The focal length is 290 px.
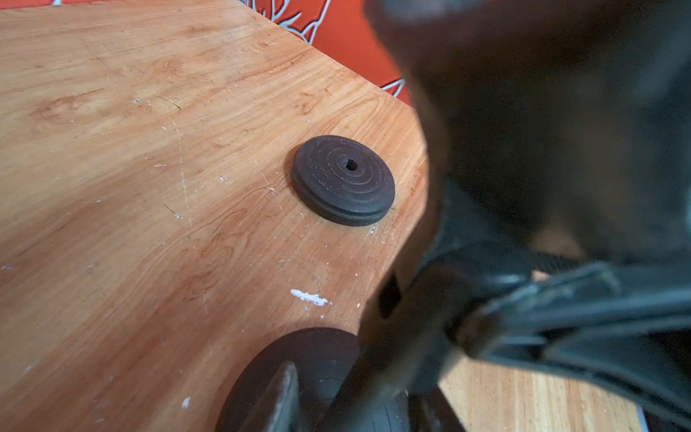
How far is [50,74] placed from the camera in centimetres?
27.0

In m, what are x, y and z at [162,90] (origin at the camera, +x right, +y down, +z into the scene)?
(-0.191, -0.122, 0.308)

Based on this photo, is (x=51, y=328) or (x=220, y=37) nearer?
(x=51, y=328)

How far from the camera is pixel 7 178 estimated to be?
0.20 meters

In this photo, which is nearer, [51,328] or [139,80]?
[51,328]

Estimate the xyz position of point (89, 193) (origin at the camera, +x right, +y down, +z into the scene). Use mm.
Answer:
(-184, -15, 215)

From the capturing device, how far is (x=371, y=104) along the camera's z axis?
1.480 ft

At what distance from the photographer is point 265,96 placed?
36.6cm

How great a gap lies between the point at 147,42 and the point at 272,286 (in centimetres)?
33.1

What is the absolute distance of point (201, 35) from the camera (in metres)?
0.40

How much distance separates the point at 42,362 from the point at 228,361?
88 mm

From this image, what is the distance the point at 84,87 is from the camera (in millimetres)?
275

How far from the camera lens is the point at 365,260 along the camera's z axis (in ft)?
0.86

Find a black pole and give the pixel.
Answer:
(380, 363)

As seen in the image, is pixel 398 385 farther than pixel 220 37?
No

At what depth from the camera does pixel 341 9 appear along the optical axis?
533 millimetres

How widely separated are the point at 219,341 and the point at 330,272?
91mm

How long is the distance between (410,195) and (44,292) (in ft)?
1.01
